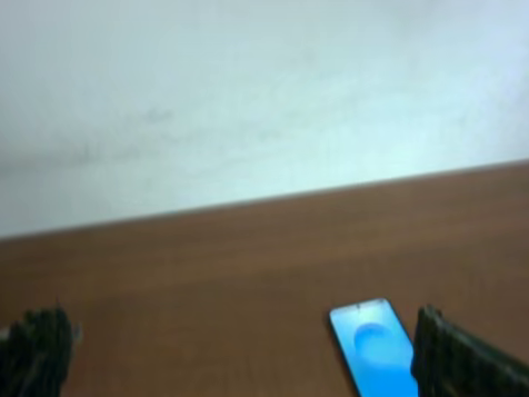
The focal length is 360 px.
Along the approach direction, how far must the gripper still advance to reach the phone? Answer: 21.1 cm ahead.
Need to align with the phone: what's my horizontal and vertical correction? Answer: I'd say 13.4 cm right and 23.2 cm down.
